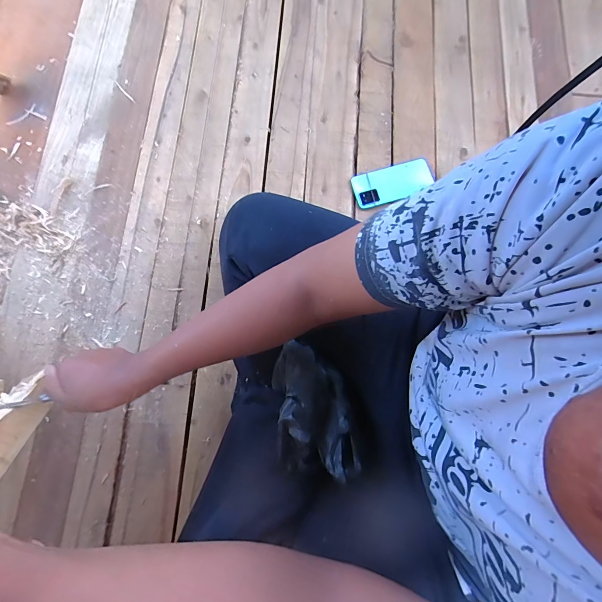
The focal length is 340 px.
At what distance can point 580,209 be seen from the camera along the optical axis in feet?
0.571

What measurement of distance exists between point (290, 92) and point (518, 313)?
74.1 centimetres

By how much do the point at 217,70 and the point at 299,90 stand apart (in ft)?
0.631

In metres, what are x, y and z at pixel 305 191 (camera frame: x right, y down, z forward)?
(0.009, -0.230, 0.713)

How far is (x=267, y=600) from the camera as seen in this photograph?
26.3cm

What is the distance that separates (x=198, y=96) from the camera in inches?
29.30

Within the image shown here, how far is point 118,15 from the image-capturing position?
79.7cm

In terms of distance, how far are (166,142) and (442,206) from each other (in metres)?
0.670

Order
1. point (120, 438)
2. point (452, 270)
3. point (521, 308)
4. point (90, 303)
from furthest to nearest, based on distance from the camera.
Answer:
1. point (90, 303)
2. point (120, 438)
3. point (452, 270)
4. point (521, 308)

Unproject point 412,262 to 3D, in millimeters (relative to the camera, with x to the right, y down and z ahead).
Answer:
(90, -31, 271)

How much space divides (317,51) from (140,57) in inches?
15.88

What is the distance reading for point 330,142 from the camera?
2.424 ft

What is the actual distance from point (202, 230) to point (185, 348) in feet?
1.131

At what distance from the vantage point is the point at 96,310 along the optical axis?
0.637 meters

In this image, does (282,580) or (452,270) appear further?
(282,580)

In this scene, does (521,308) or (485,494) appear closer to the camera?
(521,308)

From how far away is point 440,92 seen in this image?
29.28 inches

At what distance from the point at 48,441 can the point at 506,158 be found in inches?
29.43

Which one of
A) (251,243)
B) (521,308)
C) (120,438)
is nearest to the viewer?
(521,308)

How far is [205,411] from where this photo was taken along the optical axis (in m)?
0.608

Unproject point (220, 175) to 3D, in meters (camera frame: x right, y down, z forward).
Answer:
(-0.169, -0.264, 0.711)

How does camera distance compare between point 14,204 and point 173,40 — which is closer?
point 14,204

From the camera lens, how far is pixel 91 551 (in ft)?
0.873
